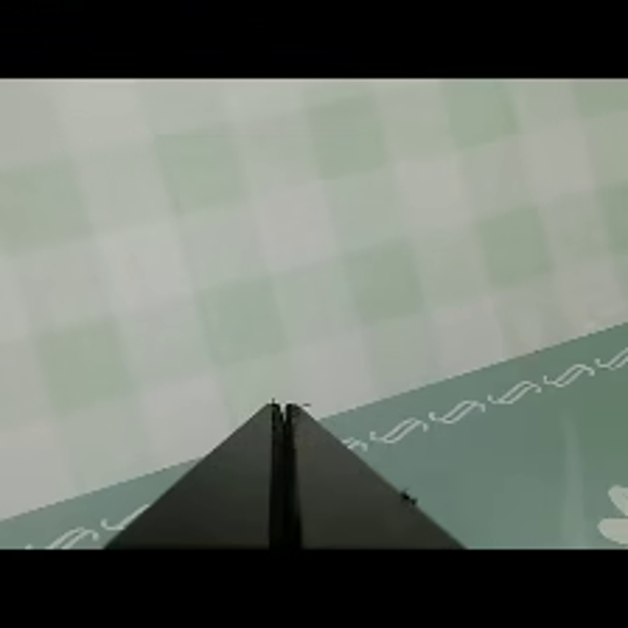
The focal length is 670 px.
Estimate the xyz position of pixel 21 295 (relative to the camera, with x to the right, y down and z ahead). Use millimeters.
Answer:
(-126, -14, 313)

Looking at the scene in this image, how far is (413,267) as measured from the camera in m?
0.357

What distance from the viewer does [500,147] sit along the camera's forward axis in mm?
369

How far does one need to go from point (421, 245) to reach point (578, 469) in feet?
0.509

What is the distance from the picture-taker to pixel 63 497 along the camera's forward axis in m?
0.316

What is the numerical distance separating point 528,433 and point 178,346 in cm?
19.7

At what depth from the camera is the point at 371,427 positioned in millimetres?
350

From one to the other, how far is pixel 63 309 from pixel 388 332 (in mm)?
163

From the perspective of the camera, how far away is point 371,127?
352mm

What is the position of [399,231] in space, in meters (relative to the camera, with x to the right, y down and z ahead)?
(0.056, -0.049, 0.355)

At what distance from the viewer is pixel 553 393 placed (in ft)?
1.229

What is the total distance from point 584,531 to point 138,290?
277mm

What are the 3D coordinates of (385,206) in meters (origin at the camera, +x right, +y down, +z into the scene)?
(0.049, -0.062, 0.354)

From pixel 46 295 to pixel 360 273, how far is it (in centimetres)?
15.5

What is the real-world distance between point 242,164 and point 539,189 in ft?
0.547

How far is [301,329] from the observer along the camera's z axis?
1.125 ft

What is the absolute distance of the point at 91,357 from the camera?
1.048ft

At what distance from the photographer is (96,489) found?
31.9 cm
